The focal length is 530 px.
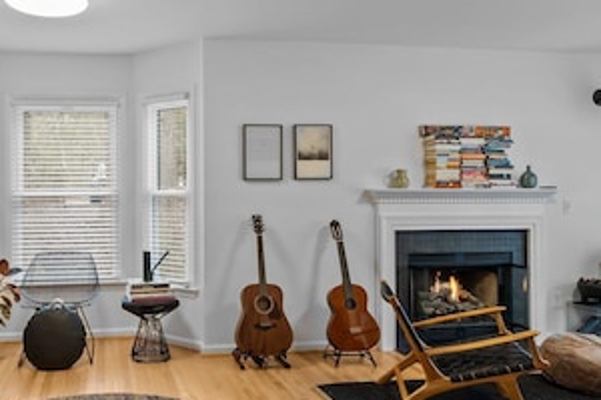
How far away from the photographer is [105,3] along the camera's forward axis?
337cm

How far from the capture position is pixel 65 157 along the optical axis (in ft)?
14.6

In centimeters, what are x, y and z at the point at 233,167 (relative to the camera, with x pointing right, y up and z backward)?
(-59, 27, -440)

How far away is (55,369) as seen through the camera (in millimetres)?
3576

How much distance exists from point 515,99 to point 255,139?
2401 mm

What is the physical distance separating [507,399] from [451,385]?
602mm

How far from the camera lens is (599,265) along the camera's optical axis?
5533 millimetres

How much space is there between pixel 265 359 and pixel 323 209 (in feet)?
4.47

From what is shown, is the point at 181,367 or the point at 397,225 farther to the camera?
the point at 397,225

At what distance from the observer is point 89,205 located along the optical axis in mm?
4512

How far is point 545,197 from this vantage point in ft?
17.4

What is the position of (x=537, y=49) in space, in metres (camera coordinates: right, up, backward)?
(1.96, 1.30, -5.34)

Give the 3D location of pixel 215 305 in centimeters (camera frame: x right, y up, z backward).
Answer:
(-73, -88, -431)

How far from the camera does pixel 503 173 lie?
204 inches

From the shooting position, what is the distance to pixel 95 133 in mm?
4546

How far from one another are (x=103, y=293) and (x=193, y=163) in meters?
1.47

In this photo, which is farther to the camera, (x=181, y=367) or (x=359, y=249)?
(x=359, y=249)

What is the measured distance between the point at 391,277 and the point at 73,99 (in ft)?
10.5

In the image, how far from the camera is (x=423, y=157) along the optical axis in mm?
5019

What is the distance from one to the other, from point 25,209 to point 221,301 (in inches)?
76.7
